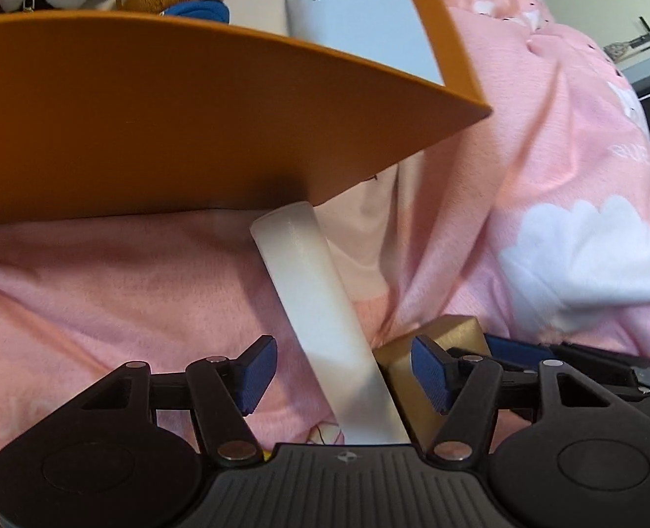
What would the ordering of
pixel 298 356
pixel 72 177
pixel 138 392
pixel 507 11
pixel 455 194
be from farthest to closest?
pixel 507 11, pixel 455 194, pixel 298 356, pixel 72 177, pixel 138 392

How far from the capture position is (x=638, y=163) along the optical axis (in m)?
0.194

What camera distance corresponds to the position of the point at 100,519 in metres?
0.039

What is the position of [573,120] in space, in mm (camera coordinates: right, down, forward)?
(202, -117, 232)

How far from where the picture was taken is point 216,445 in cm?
6.2

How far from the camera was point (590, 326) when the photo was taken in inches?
7.48

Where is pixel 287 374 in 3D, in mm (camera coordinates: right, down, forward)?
(-18, 52, 169)

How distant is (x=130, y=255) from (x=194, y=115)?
0.257 feet

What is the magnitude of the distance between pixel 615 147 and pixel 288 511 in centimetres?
30.3

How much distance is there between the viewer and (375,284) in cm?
22.1

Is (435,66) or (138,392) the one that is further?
(435,66)

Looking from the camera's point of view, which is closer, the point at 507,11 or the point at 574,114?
the point at 574,114

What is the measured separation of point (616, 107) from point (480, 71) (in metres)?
0.156

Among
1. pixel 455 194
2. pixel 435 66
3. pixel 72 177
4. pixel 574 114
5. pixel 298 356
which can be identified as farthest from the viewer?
pixel 574 114

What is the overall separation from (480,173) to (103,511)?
225 mm

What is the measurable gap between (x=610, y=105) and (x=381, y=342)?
28.5 centimetres

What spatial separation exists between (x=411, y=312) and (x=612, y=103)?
26.9cm

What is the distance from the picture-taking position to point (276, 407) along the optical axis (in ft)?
0.539

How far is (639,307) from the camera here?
17.0 centimetres

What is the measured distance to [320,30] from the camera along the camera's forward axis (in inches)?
7.61

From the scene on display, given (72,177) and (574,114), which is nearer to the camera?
(72,177)

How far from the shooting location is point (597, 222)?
0.182m

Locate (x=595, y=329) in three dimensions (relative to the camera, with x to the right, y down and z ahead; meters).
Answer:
(0.176, 0.044, 0.190)
